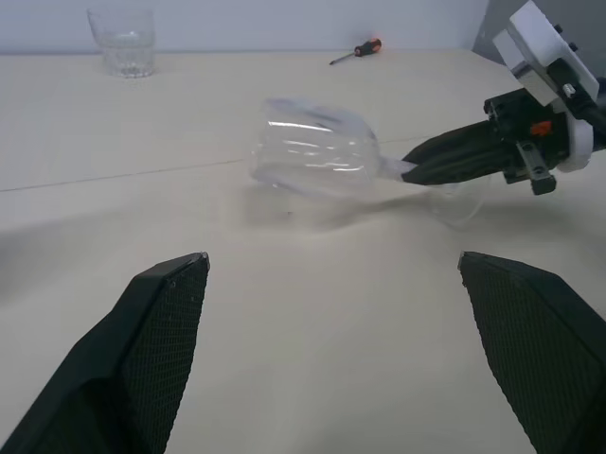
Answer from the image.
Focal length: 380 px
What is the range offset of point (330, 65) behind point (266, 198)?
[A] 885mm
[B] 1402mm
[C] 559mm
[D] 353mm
[D]
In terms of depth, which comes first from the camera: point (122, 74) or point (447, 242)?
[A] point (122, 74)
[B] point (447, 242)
[B]
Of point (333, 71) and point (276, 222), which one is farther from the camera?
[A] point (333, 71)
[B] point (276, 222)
[A]
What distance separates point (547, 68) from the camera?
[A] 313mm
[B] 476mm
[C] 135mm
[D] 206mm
[D]
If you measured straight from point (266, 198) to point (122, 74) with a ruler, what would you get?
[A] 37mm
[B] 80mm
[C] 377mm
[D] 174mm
[C]
